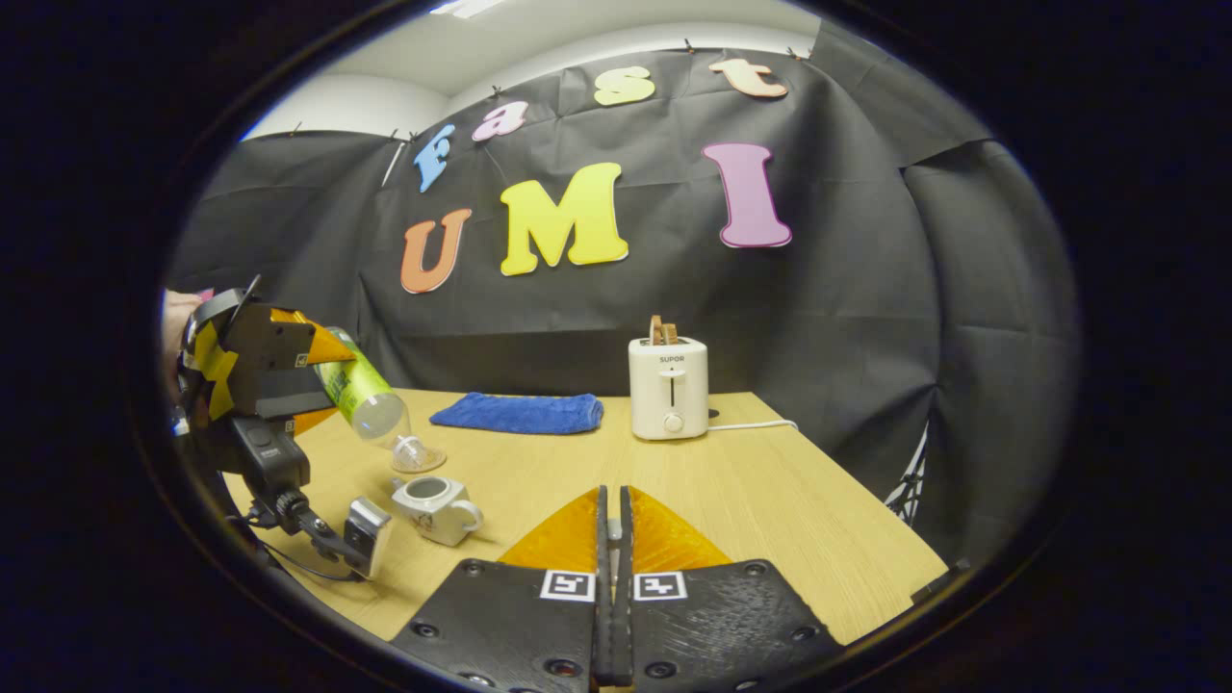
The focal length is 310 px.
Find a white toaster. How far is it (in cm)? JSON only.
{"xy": [669, 372], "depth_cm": 44.7}
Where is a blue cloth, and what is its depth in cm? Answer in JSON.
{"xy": [515, 415], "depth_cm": 57.7}
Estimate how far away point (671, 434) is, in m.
0.46
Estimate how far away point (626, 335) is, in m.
0.69
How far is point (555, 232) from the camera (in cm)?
71.4
